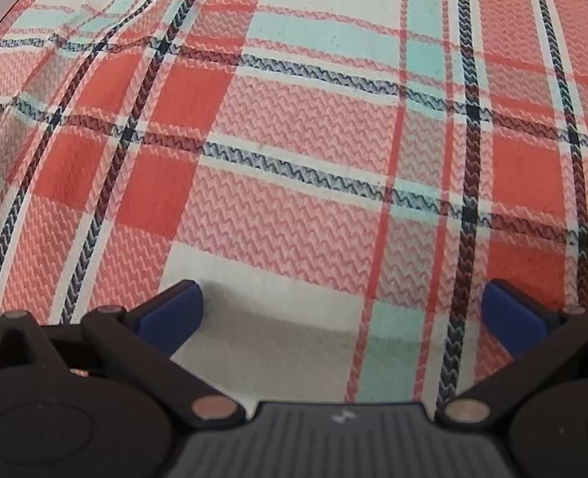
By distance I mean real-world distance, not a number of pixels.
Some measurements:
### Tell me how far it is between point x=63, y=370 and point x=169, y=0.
approx 21.3cm

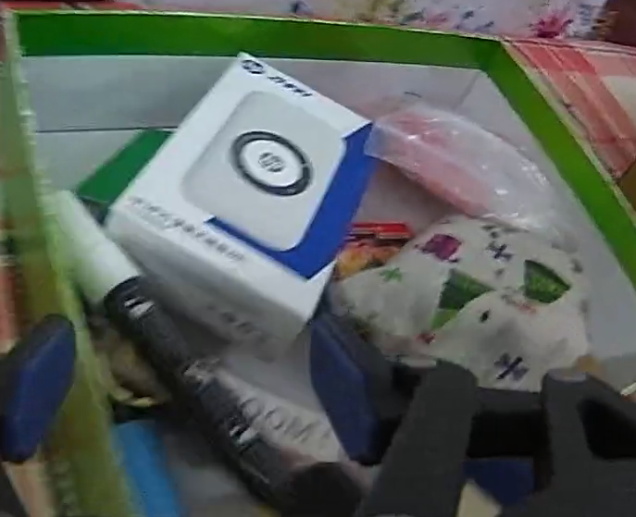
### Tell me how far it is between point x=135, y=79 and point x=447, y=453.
approx 24.3cm

